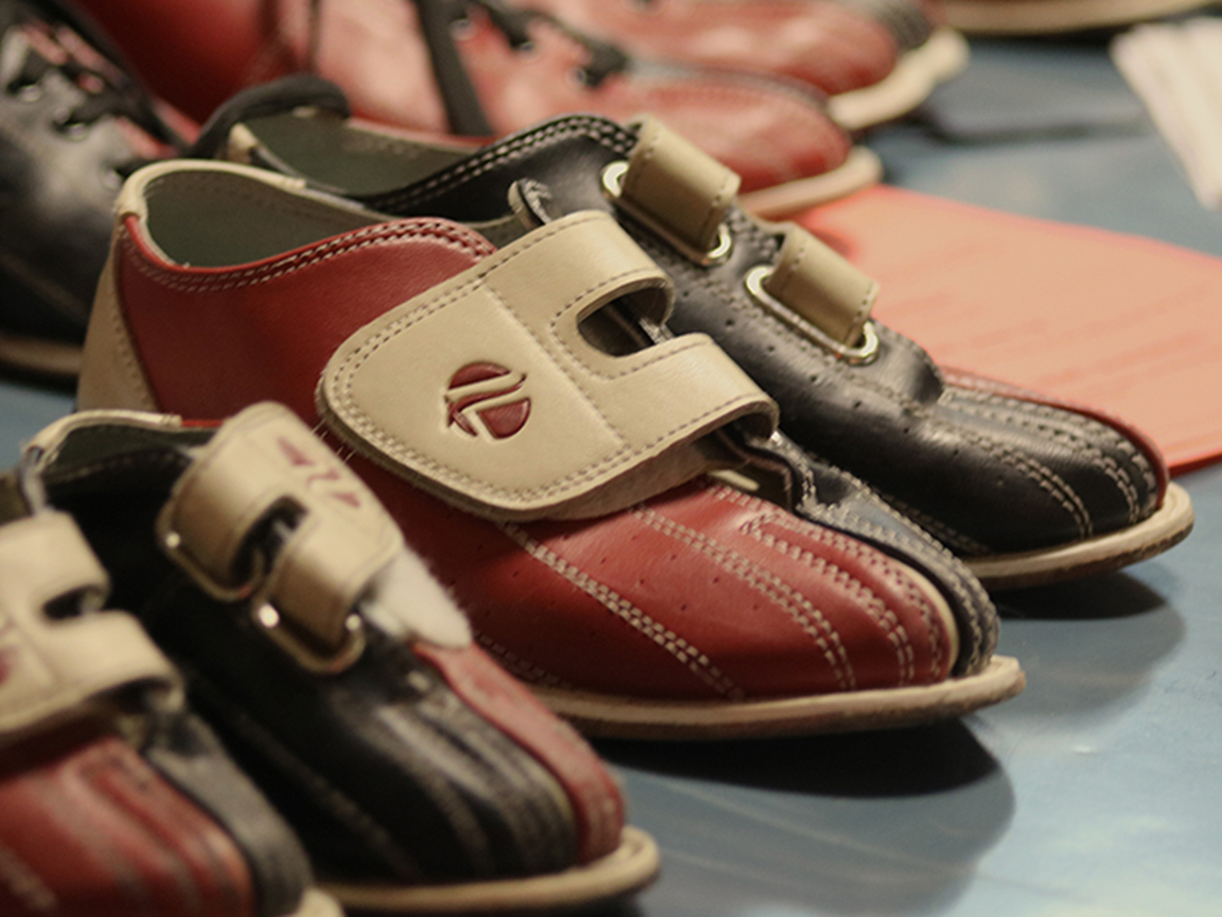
Input: Please tell me the depth of the red leather bowling shoe at [537, 455] as seen from the camera.
Output: about 49.7 cm
Input: Looking at the red leather bowling shoe at [537, 455], how wide is it?
Output: about 8.6 cm
Input: For the cream velcro strap at [537, 384], is its width over 4 cm?
Output: yep
Input: Between the cream velcro strap at [537, 384] and the red leather bowling shoe at [537, 455], what's the distance?
Output: about 1.6 cm
